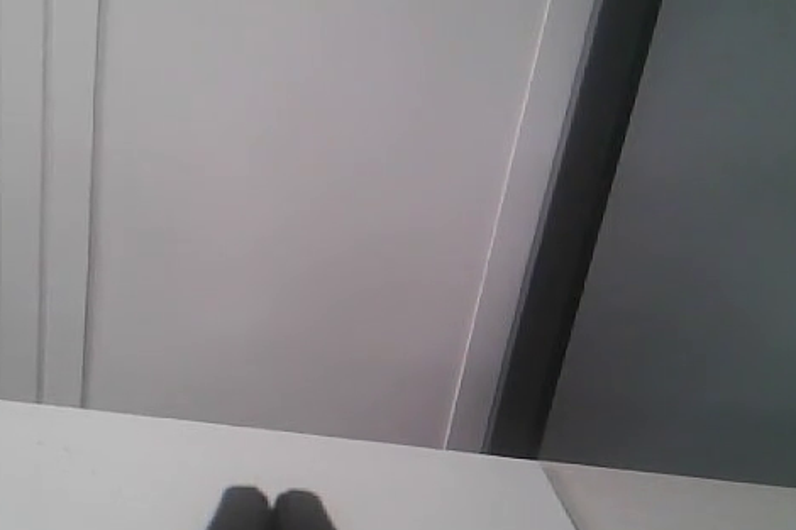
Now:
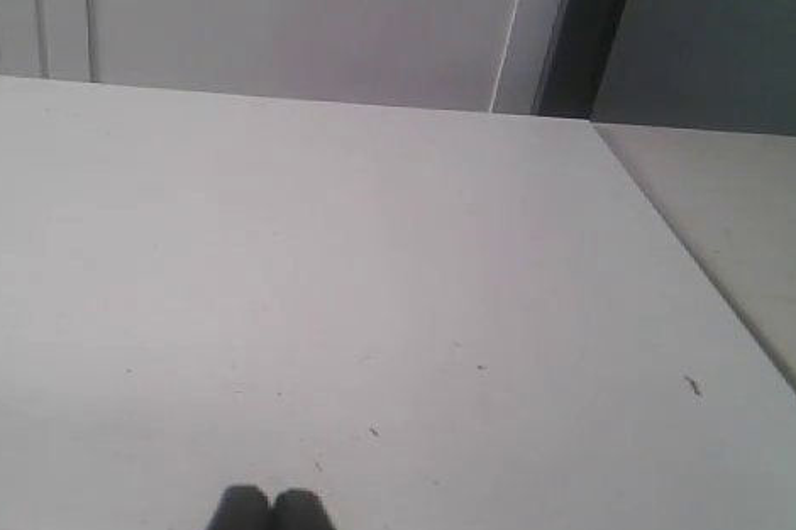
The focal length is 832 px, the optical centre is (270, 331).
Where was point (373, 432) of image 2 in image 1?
out of view
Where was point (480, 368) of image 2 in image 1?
out of view
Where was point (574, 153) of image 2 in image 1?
[523, 498]
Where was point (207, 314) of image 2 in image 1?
out of view
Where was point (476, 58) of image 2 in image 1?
[439, 355]
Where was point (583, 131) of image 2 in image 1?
[531, 471]
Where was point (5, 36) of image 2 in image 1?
[7, 320]
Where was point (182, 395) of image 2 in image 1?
out of view
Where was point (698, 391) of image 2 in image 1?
out of view
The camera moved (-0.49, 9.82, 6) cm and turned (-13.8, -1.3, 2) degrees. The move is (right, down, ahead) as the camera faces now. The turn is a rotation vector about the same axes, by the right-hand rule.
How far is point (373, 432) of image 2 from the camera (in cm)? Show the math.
In image 1: out of view, so can't triangulate
Estimated depth: about 37.7 cm
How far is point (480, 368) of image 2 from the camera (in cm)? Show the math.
In image 1: out of view, so can't triangulate
Estimated depth: about 42.0 cm
